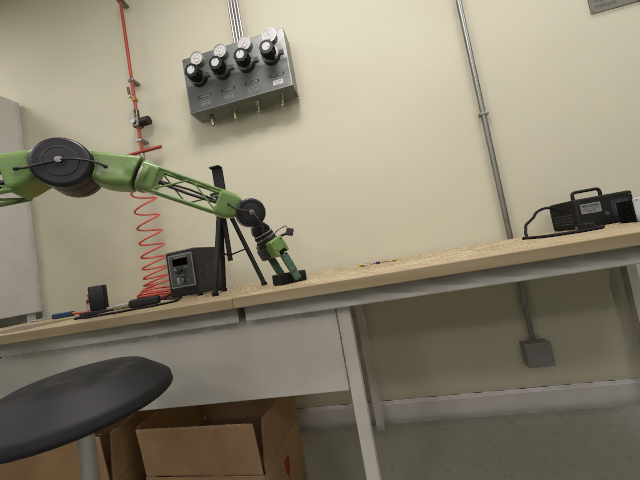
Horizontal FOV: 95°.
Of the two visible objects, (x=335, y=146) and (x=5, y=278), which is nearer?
(x=335, y=146)

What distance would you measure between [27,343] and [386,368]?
134.7 centimetres

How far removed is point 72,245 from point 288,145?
4.553ft

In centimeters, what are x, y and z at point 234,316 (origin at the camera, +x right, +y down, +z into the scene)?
(-24.0, 21.4, 81.6)

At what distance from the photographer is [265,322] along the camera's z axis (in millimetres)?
826

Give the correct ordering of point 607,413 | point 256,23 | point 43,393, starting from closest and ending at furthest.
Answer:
point 43,393
point 607,413
point 256,23

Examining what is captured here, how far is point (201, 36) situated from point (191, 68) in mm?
364

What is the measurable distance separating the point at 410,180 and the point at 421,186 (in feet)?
0.189

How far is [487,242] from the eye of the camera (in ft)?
4.254

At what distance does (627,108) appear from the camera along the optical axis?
1.218m

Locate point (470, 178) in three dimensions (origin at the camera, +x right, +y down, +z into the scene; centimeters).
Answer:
(68.1, -27.8, 131.7)

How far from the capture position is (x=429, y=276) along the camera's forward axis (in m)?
0.690

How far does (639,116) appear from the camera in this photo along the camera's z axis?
1.209 m

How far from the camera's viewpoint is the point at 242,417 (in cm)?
117.1

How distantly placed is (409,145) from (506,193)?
0.477 m

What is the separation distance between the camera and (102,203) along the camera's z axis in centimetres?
165.7

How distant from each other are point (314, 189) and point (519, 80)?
103.4 cm

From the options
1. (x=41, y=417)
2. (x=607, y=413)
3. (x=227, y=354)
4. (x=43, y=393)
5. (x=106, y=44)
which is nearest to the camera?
(x=41, y=417)

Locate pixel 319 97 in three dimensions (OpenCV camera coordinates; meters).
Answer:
(-0.002, -0.711, 1.452)

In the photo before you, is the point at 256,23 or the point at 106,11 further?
the point at 106,11

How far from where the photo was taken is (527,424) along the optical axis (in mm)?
1169

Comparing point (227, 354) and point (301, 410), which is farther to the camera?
point (301, 410)

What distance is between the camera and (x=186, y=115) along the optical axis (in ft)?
5.183
